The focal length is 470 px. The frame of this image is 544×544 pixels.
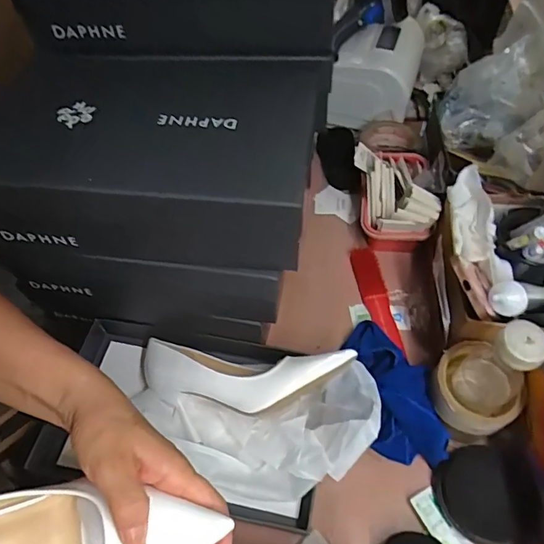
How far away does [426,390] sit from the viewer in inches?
20.69

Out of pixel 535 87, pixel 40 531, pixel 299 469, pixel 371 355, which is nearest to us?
pixel 40 531

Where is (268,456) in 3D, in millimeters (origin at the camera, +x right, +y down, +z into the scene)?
(-3, 195, 500)

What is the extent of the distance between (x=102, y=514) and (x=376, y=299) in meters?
0.43

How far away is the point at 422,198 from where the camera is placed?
608 mm

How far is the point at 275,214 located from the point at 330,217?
0.36m

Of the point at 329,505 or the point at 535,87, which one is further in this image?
the point at 535,87

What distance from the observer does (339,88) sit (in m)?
0.74

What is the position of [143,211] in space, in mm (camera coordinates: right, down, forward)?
(-106, -50, 387)

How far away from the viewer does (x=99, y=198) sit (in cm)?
38.1

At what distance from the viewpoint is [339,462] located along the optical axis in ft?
1.50

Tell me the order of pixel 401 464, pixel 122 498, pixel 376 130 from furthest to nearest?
1. pixel 376 130
2. pixel 401 464
3. pixel 122 498

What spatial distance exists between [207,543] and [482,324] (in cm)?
34.6

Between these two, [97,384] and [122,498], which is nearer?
[122,498]

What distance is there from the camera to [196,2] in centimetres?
45.4

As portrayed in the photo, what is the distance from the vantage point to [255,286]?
1.492ft

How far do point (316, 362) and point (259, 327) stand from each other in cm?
7.5

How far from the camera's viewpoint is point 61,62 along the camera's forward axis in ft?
1.57

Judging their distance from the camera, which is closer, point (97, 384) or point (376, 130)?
point (97, 384)

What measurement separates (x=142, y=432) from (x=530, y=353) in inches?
12.52

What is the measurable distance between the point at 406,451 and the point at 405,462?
0.047 ft

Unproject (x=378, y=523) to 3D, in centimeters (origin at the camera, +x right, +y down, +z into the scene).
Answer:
(11.0, 25.9, 48.4)

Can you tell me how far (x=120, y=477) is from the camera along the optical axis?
0.29 m
